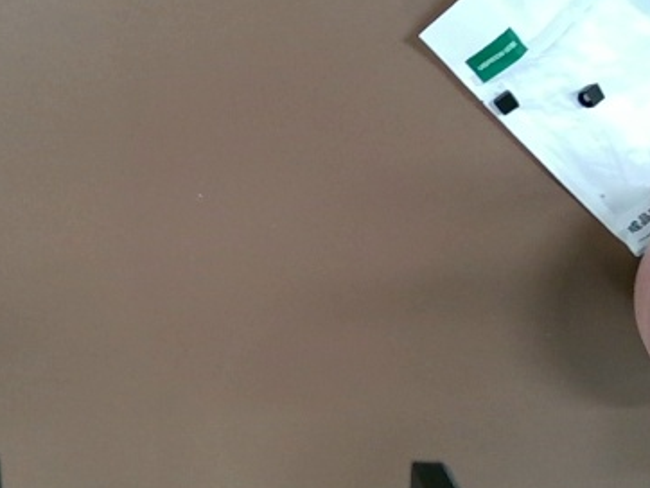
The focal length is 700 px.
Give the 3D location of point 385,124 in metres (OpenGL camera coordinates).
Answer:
(0.046, 0.094, -0.549)

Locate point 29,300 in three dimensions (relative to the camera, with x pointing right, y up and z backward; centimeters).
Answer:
(-24.6, -4.7, -55.9)

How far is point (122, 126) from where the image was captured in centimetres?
52.5

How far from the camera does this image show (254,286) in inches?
22.77

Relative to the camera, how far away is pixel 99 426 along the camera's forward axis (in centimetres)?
60.1

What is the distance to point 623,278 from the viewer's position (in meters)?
0.614

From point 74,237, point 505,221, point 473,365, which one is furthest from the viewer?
point 473,365

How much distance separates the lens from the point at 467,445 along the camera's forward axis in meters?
0.649

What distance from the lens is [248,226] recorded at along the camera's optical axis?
56.2 cm

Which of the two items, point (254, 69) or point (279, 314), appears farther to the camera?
point (279, 314)

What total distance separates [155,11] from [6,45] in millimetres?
116

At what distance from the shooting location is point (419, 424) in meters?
0.636

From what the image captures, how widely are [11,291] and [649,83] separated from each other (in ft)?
1.753

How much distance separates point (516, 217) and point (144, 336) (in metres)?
0.325

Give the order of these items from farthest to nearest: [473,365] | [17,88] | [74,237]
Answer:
[473,365], [74,237], [17,88]

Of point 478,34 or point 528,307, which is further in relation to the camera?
point 528,307

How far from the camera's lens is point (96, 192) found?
539 mm

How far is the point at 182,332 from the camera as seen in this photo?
0.583 meters

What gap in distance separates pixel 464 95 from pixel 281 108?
0.143 m

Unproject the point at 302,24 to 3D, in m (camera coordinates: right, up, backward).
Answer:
(-0.017, 0.165, -0.519)

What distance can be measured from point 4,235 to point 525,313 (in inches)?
17.33

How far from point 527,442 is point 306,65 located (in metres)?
0.394

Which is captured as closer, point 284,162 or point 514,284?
point 284,162
